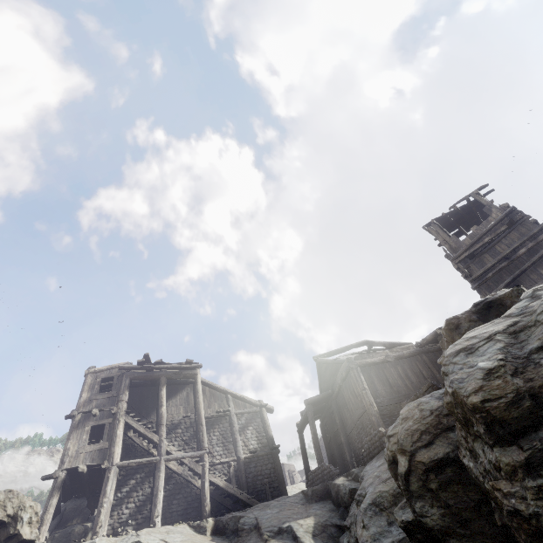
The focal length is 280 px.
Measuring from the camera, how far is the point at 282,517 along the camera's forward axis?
479 inches

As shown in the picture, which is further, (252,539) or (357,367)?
(357,367)

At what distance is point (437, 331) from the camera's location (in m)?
16.8

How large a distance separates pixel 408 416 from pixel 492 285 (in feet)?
32.1

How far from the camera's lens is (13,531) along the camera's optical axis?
9.33 meters

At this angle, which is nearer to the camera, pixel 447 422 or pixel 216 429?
pixel 447 422

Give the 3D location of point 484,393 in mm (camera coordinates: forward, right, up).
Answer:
(3429, 2595, -1485)

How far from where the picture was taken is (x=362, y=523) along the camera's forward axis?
8.00 m

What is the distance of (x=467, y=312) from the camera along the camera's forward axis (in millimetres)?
6157

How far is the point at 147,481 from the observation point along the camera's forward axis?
634 inches

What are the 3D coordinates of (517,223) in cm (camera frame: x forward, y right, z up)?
(1254, 1101, 216)

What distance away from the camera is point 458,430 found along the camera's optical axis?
4590mm

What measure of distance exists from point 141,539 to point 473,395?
12.7m

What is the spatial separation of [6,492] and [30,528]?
1486 millimetres

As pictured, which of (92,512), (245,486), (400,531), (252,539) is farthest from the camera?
(92,512)

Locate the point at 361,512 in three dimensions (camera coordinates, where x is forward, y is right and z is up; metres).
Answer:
(8.09, 2.58, -6.91)

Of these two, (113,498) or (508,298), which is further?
(113,498)

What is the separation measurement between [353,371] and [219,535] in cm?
1032

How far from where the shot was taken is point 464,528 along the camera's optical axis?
15.0 ft

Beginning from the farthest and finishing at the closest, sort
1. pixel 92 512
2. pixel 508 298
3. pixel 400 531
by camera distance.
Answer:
1. pixel 92 512
2. pixel 400 531
3. pixel 508 298

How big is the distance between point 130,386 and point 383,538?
702 inches

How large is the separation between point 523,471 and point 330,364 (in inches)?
732

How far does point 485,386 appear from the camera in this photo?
3.50 m
